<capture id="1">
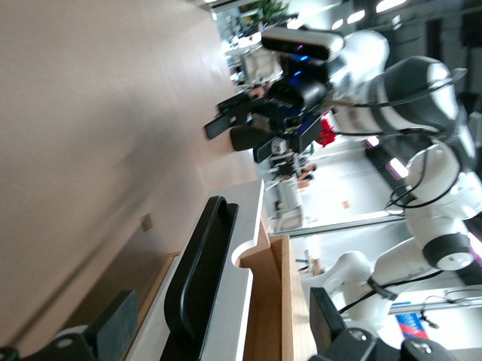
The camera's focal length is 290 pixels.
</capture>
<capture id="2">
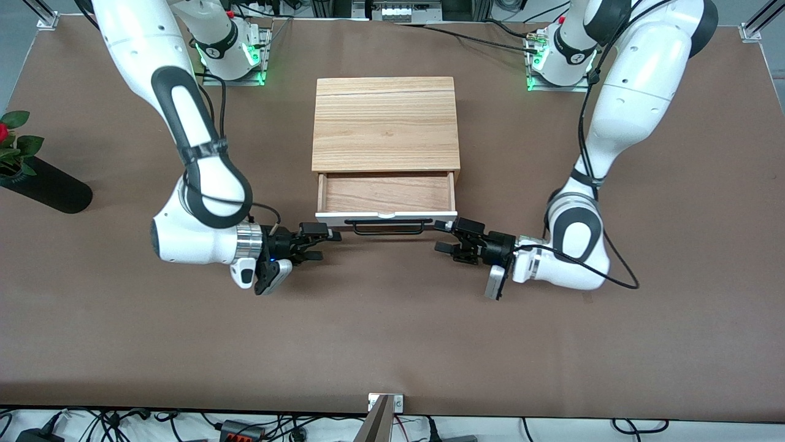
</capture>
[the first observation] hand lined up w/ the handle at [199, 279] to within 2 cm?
No
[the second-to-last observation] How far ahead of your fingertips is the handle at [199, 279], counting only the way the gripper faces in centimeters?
6.6
